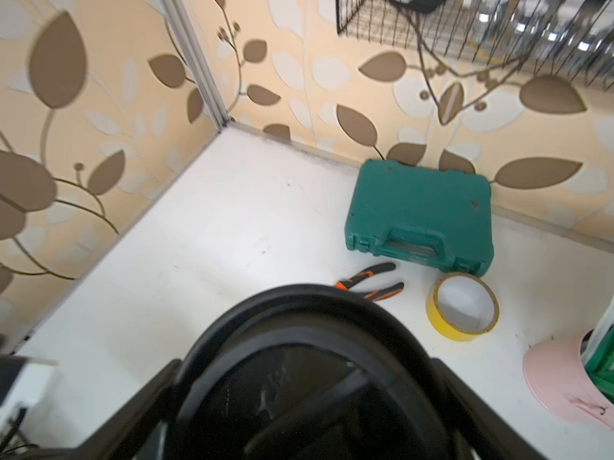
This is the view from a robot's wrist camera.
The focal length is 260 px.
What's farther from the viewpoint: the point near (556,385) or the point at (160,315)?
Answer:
The farther one is the point at (160,315).
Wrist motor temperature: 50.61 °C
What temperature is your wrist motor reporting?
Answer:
My wrist motor is reporting 50.61 °C.
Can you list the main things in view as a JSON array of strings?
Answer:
["green plastic case", "pliers", "roll of yellow tape", "pink container", "wire rack", "patterned wall covering", "black gripper part"]
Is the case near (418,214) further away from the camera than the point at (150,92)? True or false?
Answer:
false
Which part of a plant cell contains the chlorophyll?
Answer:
Chlorophyll is found in the chloroplasts.
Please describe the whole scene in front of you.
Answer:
I am looking down at a white surface with a closed green case, a pair of pliers and a roll of tape on it. A pink container stands at the right edge, and part of my black gripper fills the bottom of the view. Behind the surface are walls covered in a leaf pattern, with a wire rack at the top.
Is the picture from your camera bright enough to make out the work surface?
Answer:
Yes, the scene is brightly lit and the white surface is easy to see.
